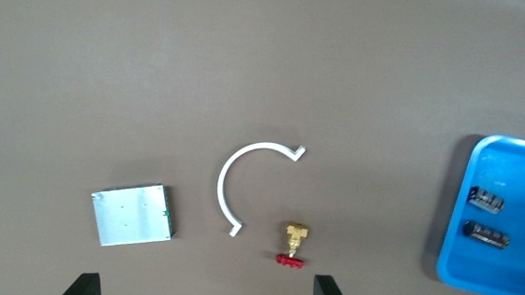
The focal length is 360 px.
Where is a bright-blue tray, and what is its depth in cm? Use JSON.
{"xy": [472, 265], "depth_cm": 62.4}
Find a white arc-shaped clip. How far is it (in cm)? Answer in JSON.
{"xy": [265, 145], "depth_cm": 62.7}
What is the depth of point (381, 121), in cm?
61.4
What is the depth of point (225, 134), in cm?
64.1
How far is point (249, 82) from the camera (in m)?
0.627
